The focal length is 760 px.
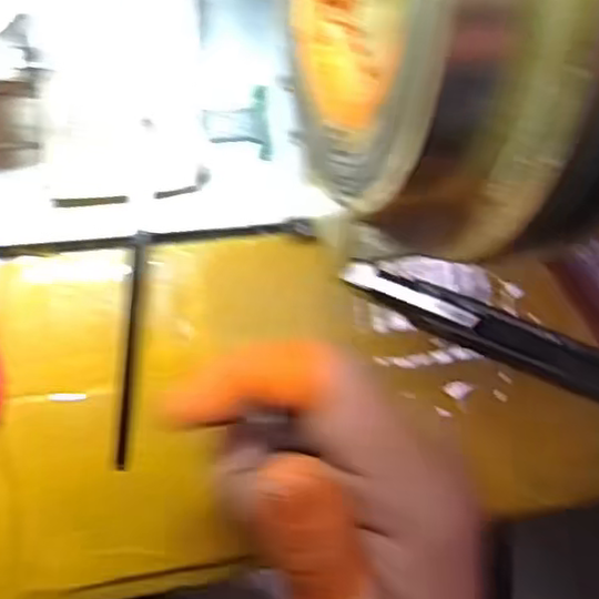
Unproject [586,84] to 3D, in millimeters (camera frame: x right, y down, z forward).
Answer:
(46, -35, 128)

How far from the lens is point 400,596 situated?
19.8cm

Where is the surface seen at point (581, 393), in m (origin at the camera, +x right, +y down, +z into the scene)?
(0.118, 0.039, 0.347)

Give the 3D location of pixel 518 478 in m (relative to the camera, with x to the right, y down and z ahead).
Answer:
(0.092, 0.076, 0.351)

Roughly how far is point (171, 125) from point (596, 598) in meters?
1.547

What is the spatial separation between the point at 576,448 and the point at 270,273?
0.513 ft

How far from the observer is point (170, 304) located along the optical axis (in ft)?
0.963

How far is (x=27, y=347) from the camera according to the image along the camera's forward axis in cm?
27.9

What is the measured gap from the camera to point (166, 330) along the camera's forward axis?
295 millimetres

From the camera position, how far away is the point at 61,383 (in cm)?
28.2

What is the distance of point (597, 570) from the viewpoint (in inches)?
60.03

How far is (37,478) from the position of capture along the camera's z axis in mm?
279

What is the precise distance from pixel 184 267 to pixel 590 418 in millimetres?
187

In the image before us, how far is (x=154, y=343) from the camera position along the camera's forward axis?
294mm

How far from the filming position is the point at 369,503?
0.645 feet
